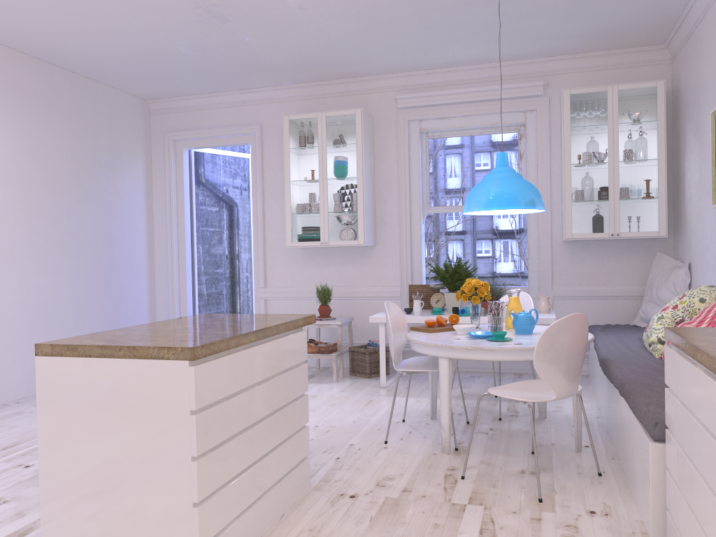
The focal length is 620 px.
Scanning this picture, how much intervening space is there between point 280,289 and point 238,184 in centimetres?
176

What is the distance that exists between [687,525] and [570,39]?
4337 mm

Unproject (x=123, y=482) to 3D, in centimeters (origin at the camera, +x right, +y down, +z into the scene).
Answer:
(-82, 74, 216)

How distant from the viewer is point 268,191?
661 cm

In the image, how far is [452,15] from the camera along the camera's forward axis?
4.67 meters

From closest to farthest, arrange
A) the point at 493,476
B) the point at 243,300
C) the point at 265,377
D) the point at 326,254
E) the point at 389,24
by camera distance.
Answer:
the point at 265,377 → the point at 493,476 → the point at 389,24 → the point at 326,254 → the point at 243,300

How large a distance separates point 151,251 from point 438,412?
4043 mm

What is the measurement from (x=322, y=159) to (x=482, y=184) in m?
2.28

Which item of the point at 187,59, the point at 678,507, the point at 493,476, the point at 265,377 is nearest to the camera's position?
the point at 678,507

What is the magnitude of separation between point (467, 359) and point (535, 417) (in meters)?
1.17

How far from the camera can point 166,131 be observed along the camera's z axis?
273 inches

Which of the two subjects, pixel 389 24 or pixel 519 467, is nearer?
pixel 519 467

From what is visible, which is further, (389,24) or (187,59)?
(187,59)

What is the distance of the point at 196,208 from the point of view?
7.18 m

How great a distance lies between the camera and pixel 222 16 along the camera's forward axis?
4586 mm

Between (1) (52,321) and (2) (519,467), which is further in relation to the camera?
(1) (52,321)

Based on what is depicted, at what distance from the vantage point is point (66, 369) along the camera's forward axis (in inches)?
87.1

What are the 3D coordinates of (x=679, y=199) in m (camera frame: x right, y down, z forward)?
(2.73, -0.58, 5.26)

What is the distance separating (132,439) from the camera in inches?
84.3

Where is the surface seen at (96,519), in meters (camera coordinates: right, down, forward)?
(-0.92, 0.89, 2.19)

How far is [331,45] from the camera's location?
17.3ft

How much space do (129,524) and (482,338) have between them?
2211 mm

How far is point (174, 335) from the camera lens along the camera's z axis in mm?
2390
